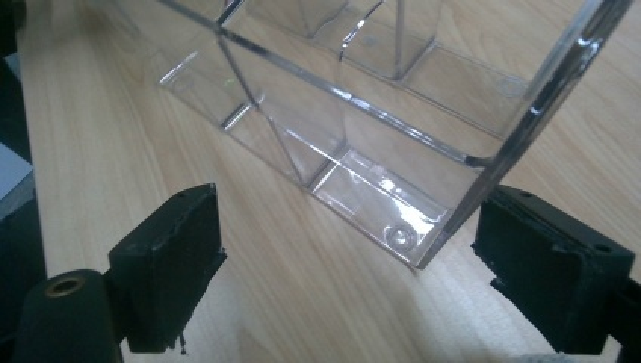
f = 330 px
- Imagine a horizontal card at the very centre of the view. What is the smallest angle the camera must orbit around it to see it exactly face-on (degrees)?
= 26
